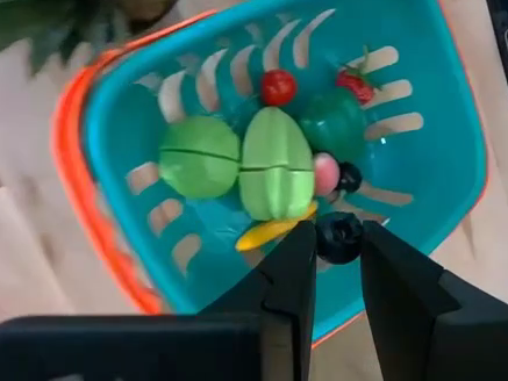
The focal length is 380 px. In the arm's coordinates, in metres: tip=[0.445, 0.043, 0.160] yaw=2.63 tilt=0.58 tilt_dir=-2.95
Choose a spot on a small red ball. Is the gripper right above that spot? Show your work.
Small red ball: at (277, 83)
Where the gripper would land: (216, 206)
Offset right in the picture ~ 0.037 m
Offset up in the picture ~ 0.085 m
Picture right, in the arm's axes = (cos(yaw), sin(yaw)) = (cos(2.63), sin(2.63)) = (-0.872, 0.490)
Picture up, in the arm's axes = (-sin(yaw), cos(yaw)) = (-0.490, -0.872)
Move = offset right * picture right + offset up * picture up = 0.037 * (-0.872, 0.490) + 0.085 * (-0.490, -0.872) = (-0.074, -0.056) m
New position = tip + move = (0.445, 0.043) + (-0.074, -0.056) = (0.371, -0.013) m
Length of the move = sqrt((-0.074)**2 + (-0.056)**2) = 0.093 m
Lined up (within 0.02 m)? 0.093 >= 0.02, so no
